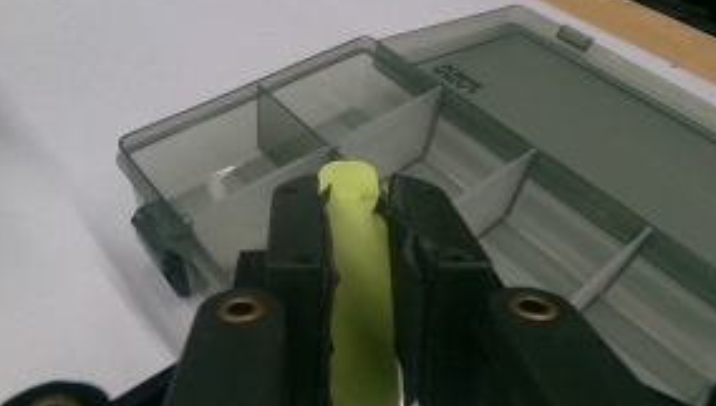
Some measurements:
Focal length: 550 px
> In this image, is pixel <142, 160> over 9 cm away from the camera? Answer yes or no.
Yes.
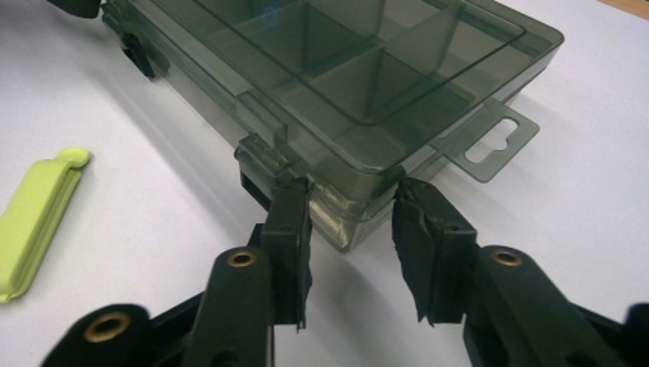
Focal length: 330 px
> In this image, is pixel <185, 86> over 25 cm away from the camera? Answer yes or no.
No.
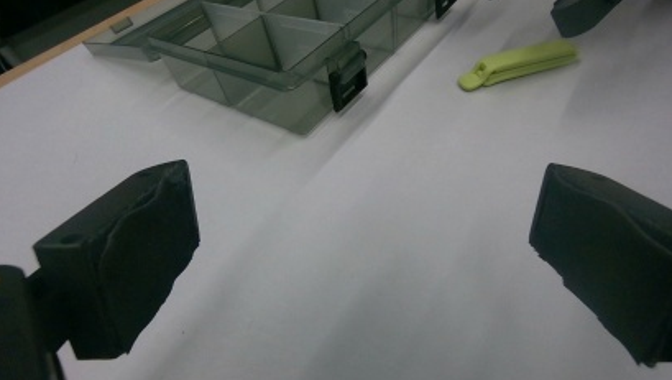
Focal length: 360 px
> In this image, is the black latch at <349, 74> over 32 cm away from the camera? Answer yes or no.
No.
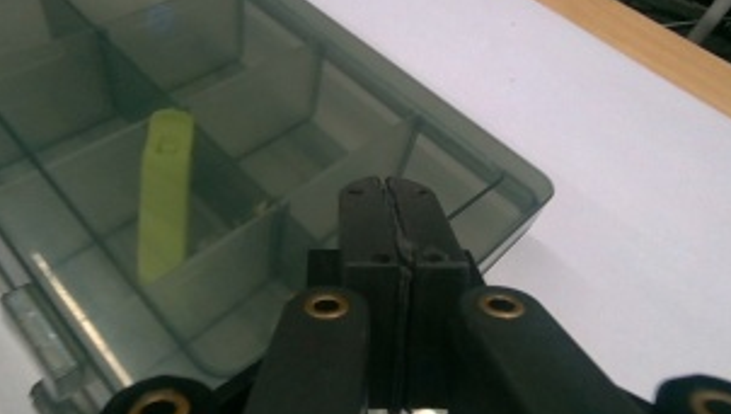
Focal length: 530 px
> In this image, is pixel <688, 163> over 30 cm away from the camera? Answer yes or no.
No.
